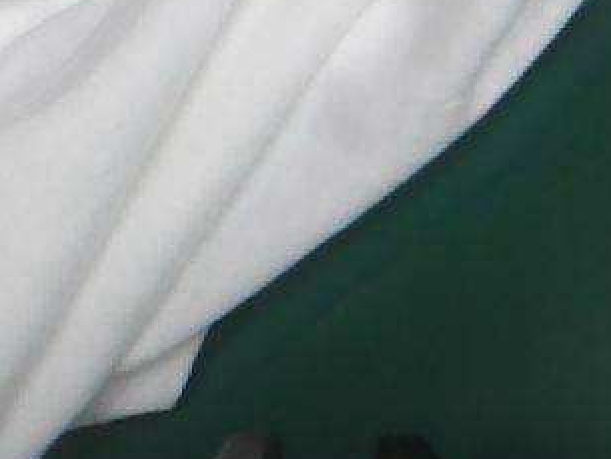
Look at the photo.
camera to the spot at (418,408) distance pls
Roughly 15.2 centimeters from the viewpoint.

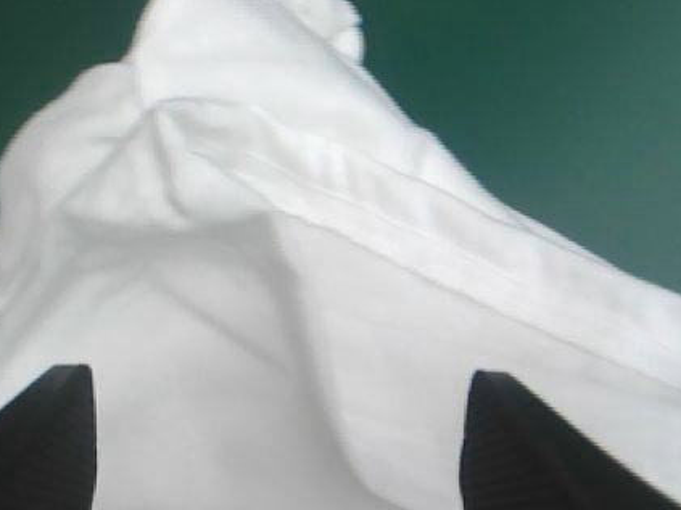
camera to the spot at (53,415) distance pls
Roughly 9.9 centimeters from the viewpoint.

